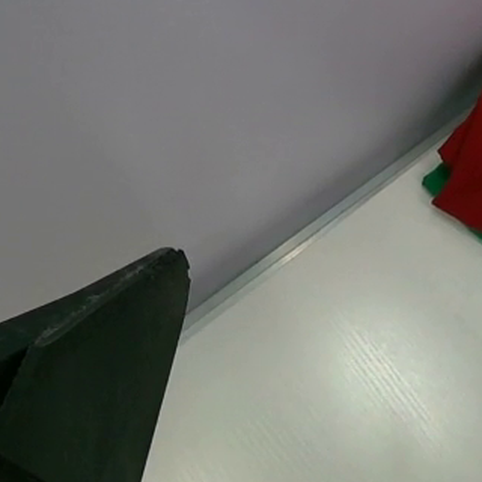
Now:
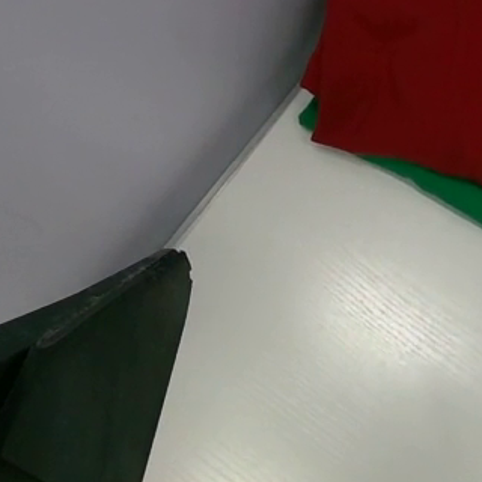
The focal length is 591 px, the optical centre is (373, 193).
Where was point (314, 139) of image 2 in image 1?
[434, 203]
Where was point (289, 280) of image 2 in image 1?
[378, 328]
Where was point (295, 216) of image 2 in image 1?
[397, 269]
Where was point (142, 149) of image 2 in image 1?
[286, 174]
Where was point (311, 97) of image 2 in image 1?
[439, 164]
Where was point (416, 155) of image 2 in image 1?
out of view
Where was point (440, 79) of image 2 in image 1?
out of view
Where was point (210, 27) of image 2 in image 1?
[380, 83]
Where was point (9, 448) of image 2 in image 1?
on the gripper
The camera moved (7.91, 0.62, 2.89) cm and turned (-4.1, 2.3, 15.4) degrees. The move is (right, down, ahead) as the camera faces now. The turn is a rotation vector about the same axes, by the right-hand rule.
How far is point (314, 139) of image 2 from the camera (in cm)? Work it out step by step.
Match in image 1: (434, 203)
Lens distortion: small
Corrected for the turn = (434, 203) rotated by (4.1, -2.3, -15.4) degrees = (405, 148)
Shift in x = 405 - 314 = 91 px
Pixels from centre = 405 - 373 = 32 px
Depth = (focal length * move right - pixels from centre * move ahead) / shift = (591 * 7.91 - 32 * 2.89) / 91 = (4674.81 - 92.48) / 91 = 4582.33 / 91 = 50.4 cm
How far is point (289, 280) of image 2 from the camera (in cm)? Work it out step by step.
Match in image 1: (378, 328)
Lens distortion: small
Corrected for the turn = (378, 328) rotated by (4.1, -2.3, -15.4) degrees = (384, 282)
Shift in x = 384 - 289 = 95 px
Pixels from centre = 384 - 373 = 11 px
Depth = (focal length * move right - pixels from centre * move ahead) / shift = (591 * 7.91 - 11 * 2.89) / 95 = (4674.81 - 31.79) / 95 = 4643.02 / 95 = 48.9 cm
